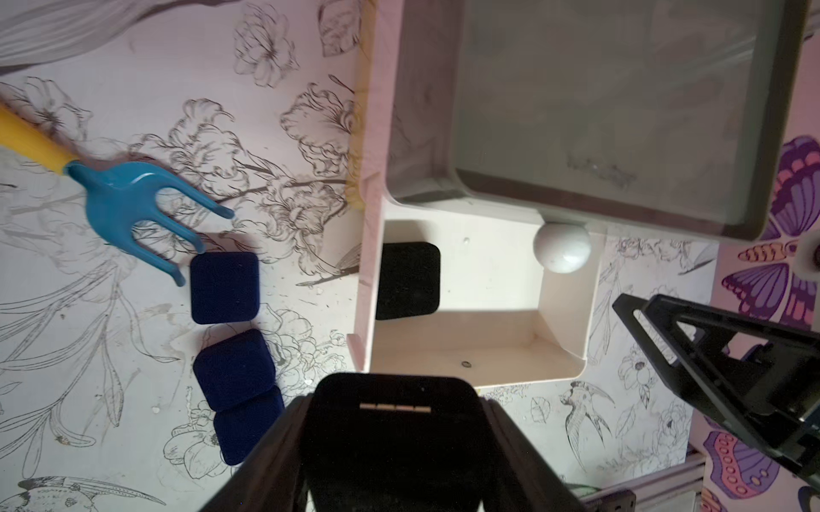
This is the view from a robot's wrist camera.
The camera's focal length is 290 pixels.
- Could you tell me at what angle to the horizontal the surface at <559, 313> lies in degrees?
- 81°
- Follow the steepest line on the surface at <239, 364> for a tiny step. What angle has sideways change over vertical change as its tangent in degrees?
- 82°
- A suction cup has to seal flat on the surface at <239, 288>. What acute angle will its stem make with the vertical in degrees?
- 5°
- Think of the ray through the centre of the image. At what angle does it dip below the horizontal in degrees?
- 68°
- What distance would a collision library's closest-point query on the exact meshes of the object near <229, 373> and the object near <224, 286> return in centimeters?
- 1.7 centimetres
